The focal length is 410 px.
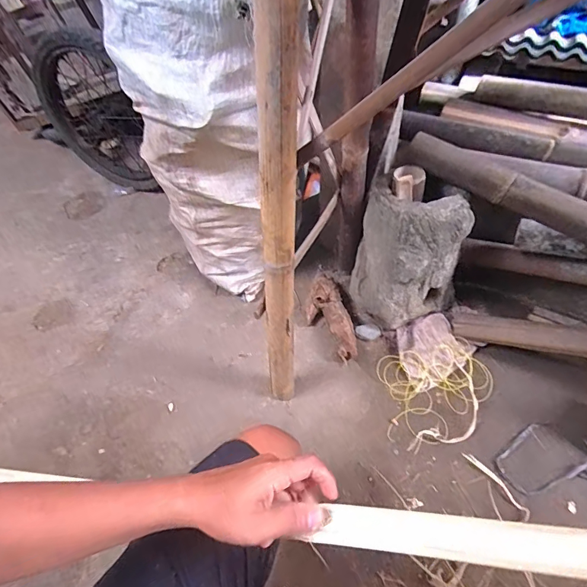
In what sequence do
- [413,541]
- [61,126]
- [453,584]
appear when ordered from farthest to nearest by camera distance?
[61,126] → [453,584] → [413,541]

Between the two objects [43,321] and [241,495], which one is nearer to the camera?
[241,495]

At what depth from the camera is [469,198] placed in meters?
0.926

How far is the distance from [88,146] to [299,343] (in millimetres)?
1185

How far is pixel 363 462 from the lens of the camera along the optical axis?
88.0 cm

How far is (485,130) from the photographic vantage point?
1076 millimetres

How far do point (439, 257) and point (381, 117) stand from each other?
0.339m

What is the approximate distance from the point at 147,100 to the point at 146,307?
0.603m

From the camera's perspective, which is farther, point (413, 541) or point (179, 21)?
point (179, 21)

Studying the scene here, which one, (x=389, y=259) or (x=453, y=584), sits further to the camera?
(x=389, y=259)

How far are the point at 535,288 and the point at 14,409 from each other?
1.403 meters

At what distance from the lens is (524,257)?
40.29 inches

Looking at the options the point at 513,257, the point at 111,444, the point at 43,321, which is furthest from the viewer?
the point at 43,321

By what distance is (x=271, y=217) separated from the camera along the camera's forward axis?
0.593 meters

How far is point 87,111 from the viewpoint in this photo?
4.861 feet

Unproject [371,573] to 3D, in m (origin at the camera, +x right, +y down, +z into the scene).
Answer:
(0.145, 0.519, 0.757)

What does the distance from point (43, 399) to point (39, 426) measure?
0.236ft

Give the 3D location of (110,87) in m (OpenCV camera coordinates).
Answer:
(-0.686, -0.773, 1.527)

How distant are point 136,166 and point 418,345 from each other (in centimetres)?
122.1

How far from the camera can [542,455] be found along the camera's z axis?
87.5 centimetres

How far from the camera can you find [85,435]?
0.951m

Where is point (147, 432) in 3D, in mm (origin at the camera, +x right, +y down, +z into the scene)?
(-344, 327, 959)

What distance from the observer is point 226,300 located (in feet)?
3.935
